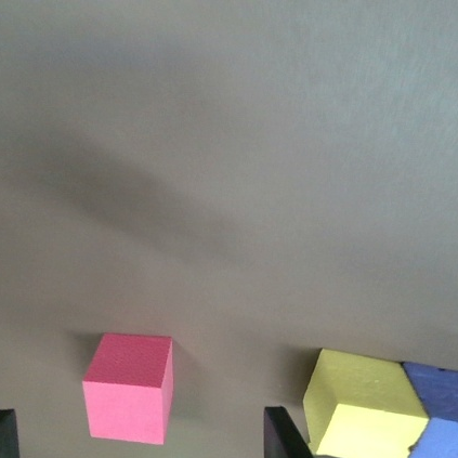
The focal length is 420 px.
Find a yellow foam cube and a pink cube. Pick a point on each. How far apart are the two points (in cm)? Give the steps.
Yellow foam cube: at (365, 411), depth: about 27.9 cm
Pink cube: at (129, 378), depth: about 31.0 cm
Gap across the image: about 16.1 cm
Depth gap = 31.0 - 27.9 = 3.1 cm
Straight-line distance = sqrt(gap across the image^2 + depth gap^2) = sqrt(16.1^2 + 3.1^2) = 16.4 cm
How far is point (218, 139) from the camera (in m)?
0.272
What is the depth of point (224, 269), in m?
0.312
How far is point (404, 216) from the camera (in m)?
0.275
